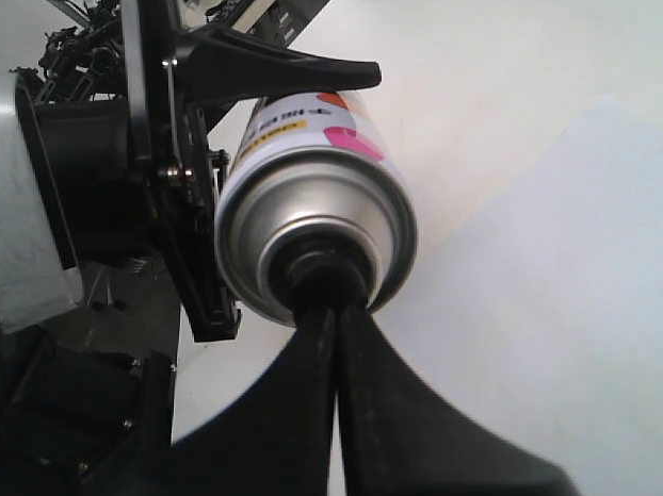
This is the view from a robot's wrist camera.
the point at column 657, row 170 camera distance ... 10.6 in
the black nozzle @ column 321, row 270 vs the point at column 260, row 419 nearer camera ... the point at column 260, row 419
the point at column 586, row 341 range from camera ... 9.9 in
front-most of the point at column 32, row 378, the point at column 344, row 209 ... the point at column 344, row 209
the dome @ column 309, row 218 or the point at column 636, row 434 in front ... the dome @ column 309, row 218
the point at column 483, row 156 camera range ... 14.5 in
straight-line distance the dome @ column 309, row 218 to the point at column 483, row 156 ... 10.6 in
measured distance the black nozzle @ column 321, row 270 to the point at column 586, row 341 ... 7.1 in
